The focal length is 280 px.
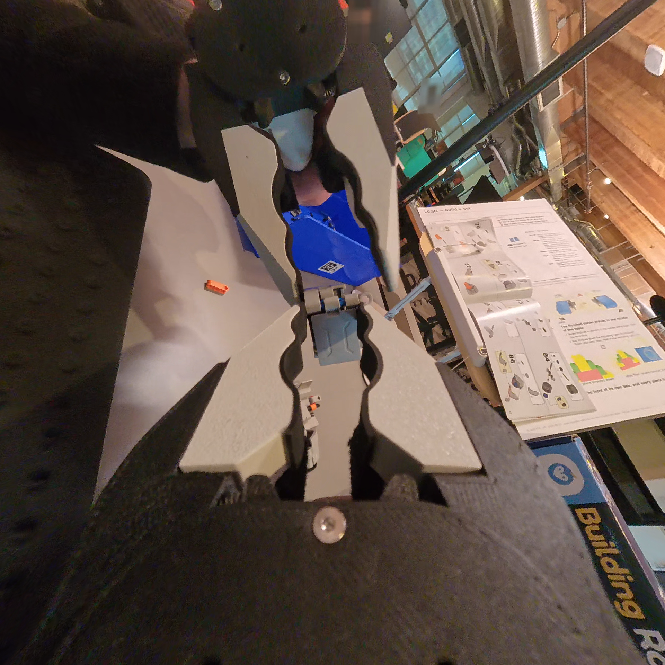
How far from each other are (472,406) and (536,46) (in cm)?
619.1

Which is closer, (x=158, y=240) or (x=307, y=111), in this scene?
(x=307, y=111)

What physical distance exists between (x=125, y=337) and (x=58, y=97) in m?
0.17

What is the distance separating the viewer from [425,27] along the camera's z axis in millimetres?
4864

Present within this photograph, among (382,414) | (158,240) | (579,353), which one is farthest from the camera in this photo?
(579,353)

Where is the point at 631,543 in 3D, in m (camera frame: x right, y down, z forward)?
(0.298, 0.210, 0.278)

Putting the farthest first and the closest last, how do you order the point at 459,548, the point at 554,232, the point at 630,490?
the point at 630,490
the point at 554,232
the point at 459,548

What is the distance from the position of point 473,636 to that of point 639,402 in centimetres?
52.8

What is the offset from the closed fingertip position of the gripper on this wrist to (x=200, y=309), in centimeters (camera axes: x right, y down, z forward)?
(-13.7, -0.9, 13.6)

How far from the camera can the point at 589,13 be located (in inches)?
134.94

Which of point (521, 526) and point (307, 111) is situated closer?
point (521, 526)

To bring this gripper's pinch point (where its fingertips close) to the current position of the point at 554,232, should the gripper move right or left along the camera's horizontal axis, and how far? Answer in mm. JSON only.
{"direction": "right", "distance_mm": 422}

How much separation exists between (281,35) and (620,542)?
1.602 ft

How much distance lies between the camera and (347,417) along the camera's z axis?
0.39 meters

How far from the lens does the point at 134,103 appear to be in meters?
0.20

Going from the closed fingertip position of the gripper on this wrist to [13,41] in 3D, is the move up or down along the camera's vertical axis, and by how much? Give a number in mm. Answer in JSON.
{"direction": "up", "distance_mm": 161}

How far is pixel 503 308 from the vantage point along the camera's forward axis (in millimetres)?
433

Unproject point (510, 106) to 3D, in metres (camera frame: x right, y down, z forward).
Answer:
(0.565, -0.718, 0.888)

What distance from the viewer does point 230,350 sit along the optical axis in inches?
11.58

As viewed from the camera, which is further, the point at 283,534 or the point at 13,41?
the point at 13,41

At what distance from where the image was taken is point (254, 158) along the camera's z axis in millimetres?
141

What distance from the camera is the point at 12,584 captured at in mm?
126

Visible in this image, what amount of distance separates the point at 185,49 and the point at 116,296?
0.18 m

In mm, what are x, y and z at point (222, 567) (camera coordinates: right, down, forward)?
(-17, 37, 44)

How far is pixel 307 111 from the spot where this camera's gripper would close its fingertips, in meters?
0.11

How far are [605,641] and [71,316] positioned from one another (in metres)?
0.26

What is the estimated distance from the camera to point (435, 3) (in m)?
4.68
